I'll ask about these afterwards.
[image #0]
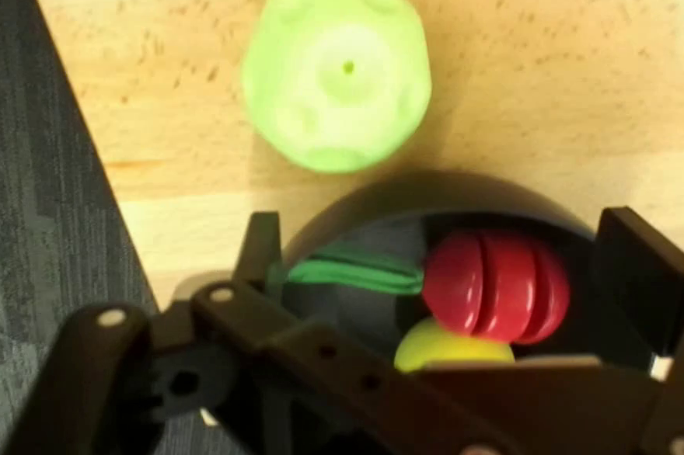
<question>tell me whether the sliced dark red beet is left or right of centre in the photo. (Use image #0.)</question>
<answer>right</answer>
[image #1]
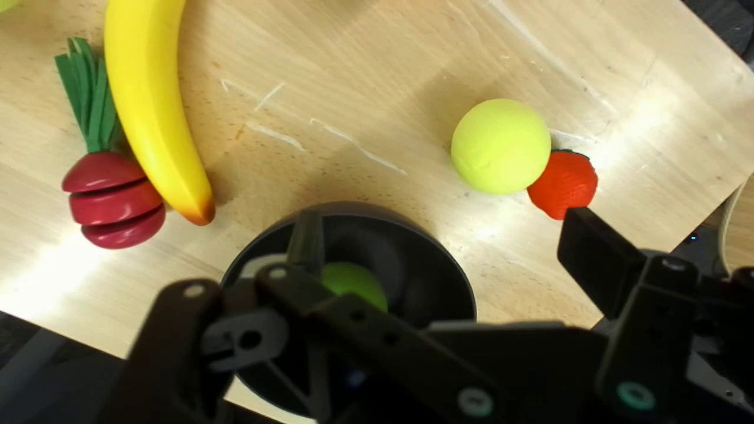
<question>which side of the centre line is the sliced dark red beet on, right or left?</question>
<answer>left</answer>
